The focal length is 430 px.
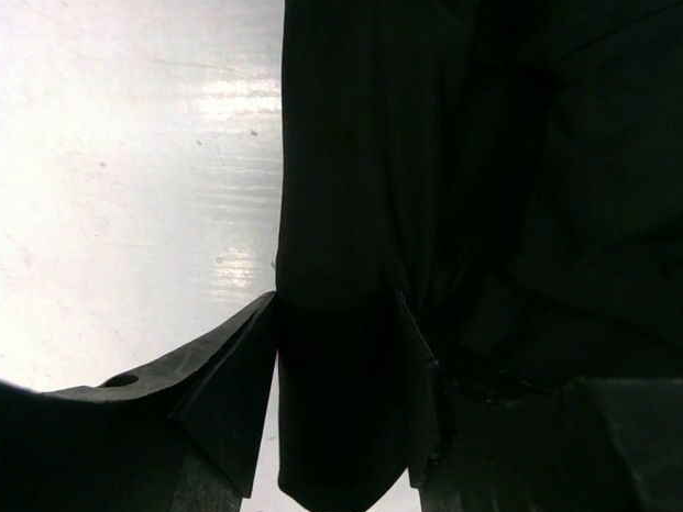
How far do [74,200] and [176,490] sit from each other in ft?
0.48

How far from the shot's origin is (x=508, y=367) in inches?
6.03

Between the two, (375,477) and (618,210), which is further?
(375,477)

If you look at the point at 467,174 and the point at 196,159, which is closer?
the point at 467,174

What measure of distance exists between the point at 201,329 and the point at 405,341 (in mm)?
100

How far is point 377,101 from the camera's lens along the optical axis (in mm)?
131

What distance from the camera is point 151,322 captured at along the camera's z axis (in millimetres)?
182

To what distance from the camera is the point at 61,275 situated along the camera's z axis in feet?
0.60

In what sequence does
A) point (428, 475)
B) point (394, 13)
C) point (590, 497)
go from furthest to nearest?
point (394, 13)
point (428, 475)
point (590, 497)

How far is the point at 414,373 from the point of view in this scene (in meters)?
0.10

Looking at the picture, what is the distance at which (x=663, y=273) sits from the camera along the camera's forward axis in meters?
0.14

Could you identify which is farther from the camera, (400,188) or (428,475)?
(400,188)

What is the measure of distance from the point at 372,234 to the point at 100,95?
11.7 centimetres

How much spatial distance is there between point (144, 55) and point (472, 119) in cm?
11.9

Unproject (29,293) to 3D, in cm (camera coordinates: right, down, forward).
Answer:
(-13.6, 1.6, 18.9)

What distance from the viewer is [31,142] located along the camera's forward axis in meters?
0.17

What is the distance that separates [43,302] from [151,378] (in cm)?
14.7

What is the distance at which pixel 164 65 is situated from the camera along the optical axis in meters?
0.16

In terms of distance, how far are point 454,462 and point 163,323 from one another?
0.15m

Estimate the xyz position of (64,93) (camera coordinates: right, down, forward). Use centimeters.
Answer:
(-10.6, -6.2, 16.5)

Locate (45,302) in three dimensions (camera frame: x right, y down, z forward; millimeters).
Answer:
(-129, 20, 189)

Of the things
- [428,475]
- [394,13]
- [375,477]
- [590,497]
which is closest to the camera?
[590,497]

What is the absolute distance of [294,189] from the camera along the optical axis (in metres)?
0.14
